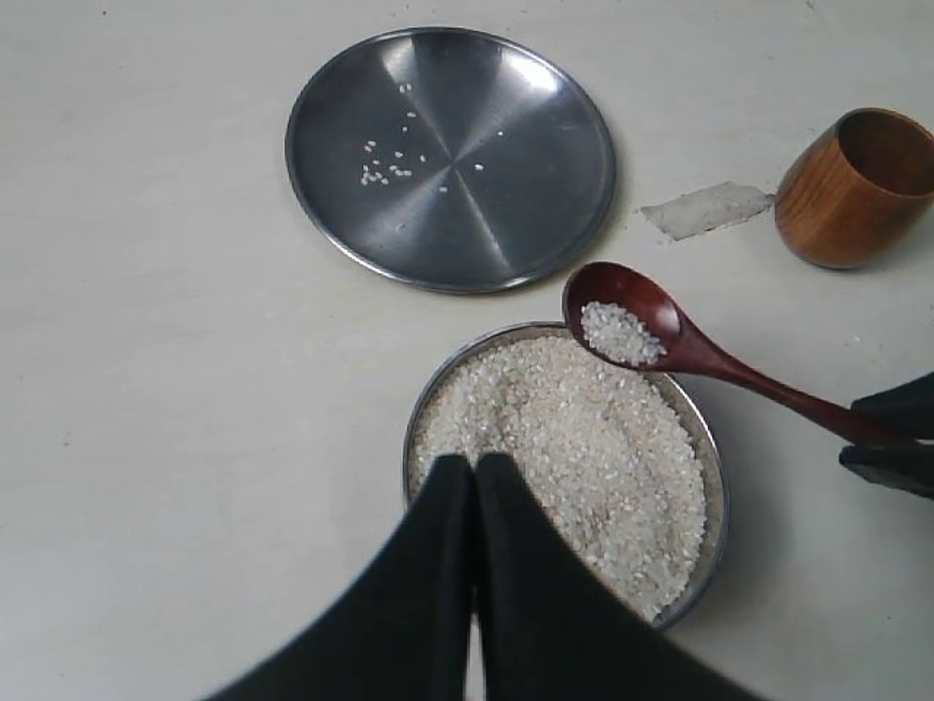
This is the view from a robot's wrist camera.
Are your fingers closer to the cup or the steel bowl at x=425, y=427?
a. the steel bowl
b. the cup
-> a
Would the gripper still be short of the flat steel plate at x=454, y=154 after advancing 50 cm in the direction it points?
a. No
b. Yes
-> a
I need the approach-axis distance from the fingertips to the wooden spoon.
a. 10 cm
b. 20 cm
-> b
Does the end effector have to travel left to line up with the wooden spoon?
a. Yes
b. No
-> b
Measure how far the flat steel plate sits above or below the gripper's centerline in the wrist view. Measure in centimetres. Round it.
-> up 1 cm
